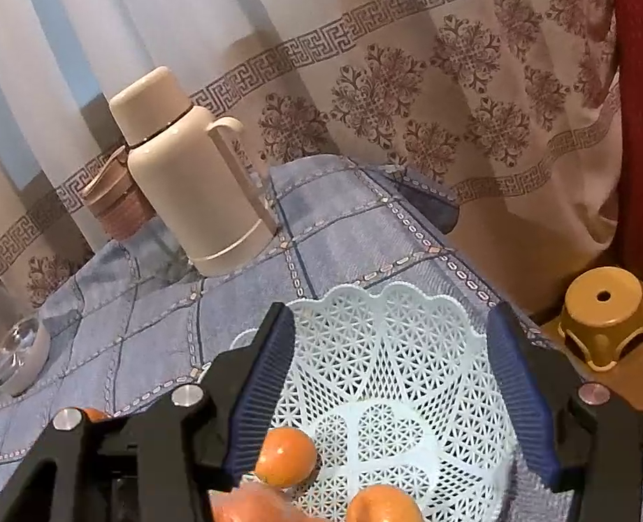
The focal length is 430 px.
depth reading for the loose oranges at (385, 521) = 18 cm
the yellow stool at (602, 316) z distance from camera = 84 cm
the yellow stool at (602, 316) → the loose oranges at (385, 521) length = 90 cm
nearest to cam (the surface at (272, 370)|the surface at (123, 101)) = the surface at (272, 370)
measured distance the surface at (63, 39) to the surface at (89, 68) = 10 cm
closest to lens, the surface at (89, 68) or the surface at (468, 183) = the surface at (89, 68)
